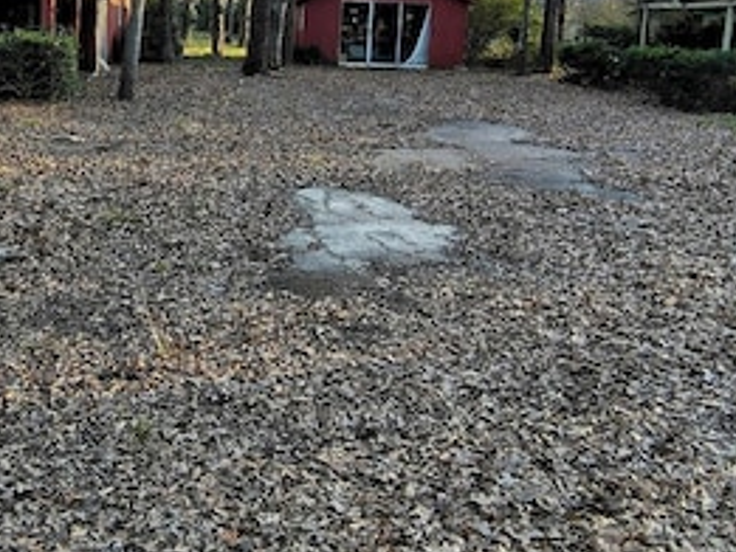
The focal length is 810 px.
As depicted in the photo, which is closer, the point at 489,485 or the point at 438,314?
the point at 489,485

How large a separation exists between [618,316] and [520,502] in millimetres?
2047

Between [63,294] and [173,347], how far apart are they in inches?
36.8

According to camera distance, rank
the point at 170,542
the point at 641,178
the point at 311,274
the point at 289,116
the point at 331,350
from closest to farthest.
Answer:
the point at 170,542 → the point at 331,350 → the point at 311,274 → the point at 641,178 → the point at 289,116

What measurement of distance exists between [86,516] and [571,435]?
193 centimetres

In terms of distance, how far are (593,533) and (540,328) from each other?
1729 millimetres

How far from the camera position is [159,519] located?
279 centimetres

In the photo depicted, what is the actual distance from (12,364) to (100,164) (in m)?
4.29

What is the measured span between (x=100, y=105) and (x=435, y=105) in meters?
5.72

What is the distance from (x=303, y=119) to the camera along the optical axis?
11.5 m

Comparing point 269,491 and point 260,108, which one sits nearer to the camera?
point 269,491

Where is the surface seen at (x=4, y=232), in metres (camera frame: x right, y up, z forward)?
(-2.53, 0.27, 5.33)

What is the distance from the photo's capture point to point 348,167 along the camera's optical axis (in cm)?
839

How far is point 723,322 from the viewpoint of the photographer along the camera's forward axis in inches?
197

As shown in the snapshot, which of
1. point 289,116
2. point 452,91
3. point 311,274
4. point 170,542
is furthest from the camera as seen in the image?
point 452,91

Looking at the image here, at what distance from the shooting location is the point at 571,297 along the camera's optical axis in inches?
205

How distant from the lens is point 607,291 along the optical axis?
5347mm

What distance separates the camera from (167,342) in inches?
159

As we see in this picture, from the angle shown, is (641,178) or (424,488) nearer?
(424,488)

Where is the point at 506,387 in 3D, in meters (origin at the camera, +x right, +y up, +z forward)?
(0.55, -0.45, 3.99)

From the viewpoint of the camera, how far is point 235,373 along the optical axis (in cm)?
383

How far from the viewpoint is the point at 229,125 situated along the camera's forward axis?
10.5 meters

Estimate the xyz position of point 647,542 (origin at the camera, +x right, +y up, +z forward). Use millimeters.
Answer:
(825, -803, 3065)
